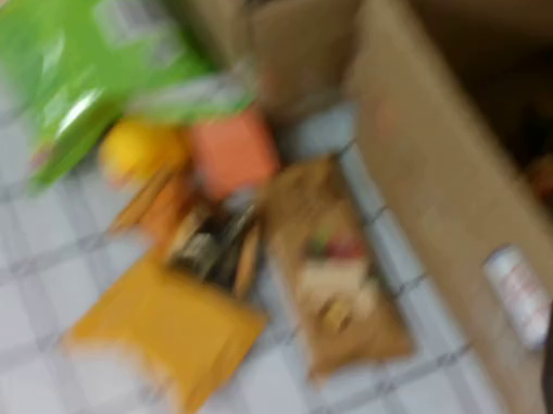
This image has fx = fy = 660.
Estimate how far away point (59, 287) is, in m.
0.38
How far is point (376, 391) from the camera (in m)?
0.38
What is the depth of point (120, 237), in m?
0.39
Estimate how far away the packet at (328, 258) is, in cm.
38.3
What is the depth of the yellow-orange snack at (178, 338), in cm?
37.0
